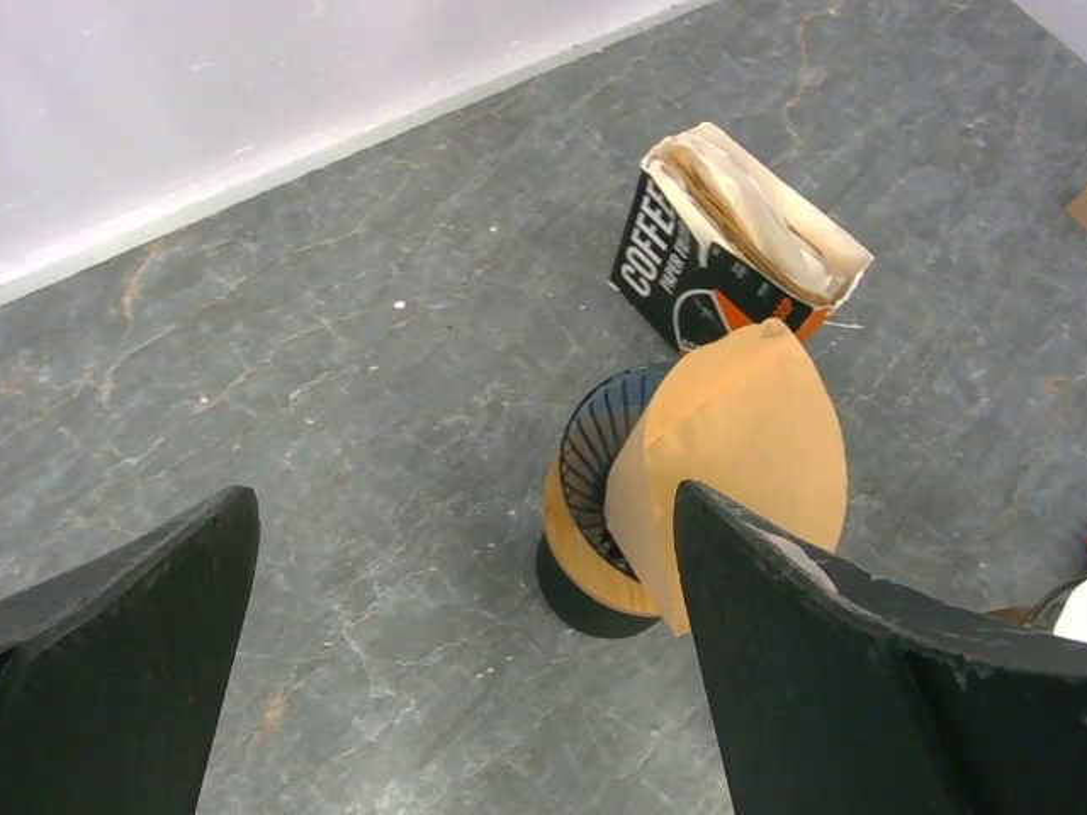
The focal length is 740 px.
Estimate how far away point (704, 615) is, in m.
0.128
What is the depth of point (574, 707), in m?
0.443
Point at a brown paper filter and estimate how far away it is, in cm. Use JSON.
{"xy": [737, 432], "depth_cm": 25.5}
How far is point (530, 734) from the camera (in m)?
0.438
